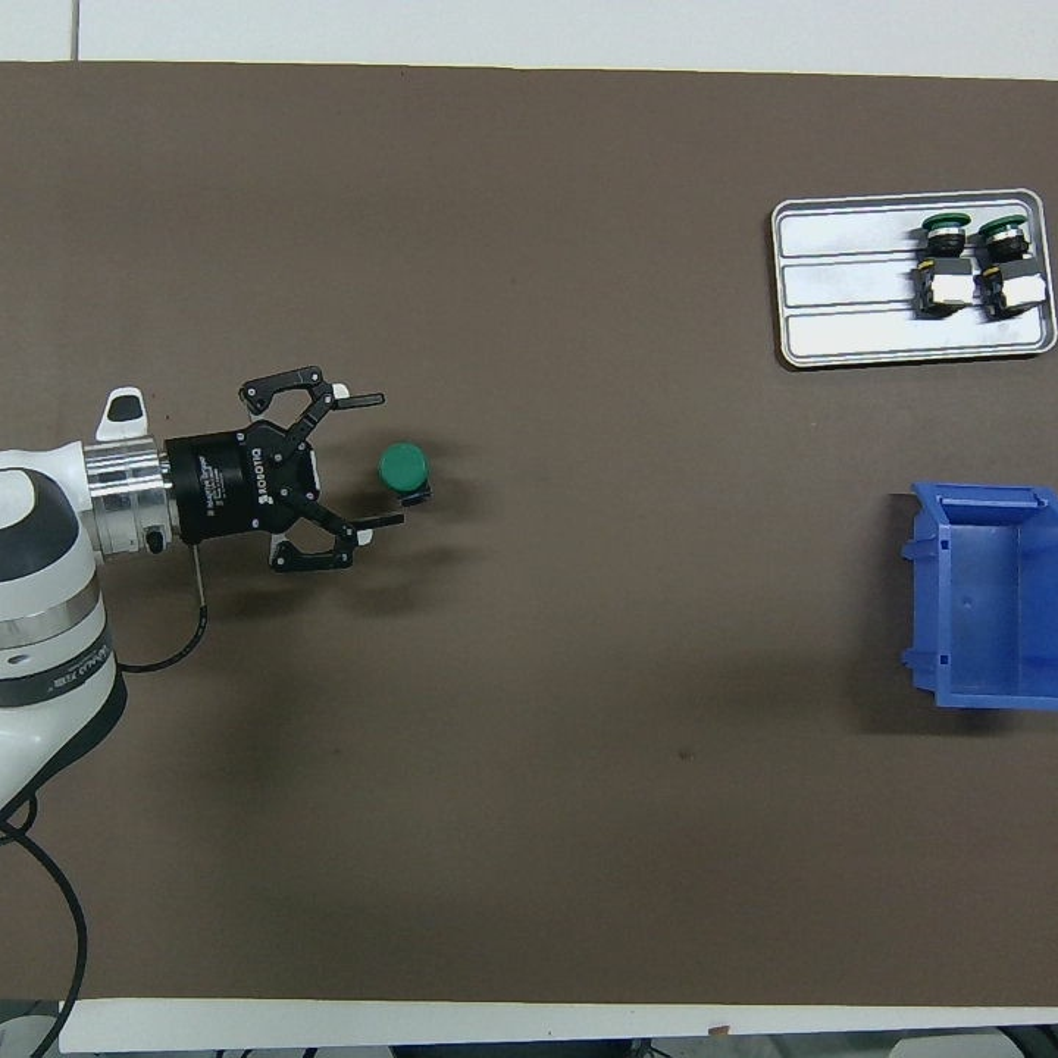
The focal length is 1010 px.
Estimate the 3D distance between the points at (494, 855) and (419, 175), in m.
0.586
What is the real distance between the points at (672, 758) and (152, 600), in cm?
45.6
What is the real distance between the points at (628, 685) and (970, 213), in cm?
50.6
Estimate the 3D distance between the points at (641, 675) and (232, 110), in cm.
60.4
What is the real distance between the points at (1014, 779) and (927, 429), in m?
0.300
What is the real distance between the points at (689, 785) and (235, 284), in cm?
57.8
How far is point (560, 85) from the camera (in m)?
0.885
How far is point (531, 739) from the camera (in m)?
0.839
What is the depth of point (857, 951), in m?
0.820
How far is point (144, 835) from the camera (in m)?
0.829
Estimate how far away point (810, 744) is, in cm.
84.1
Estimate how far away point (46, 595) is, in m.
0.582
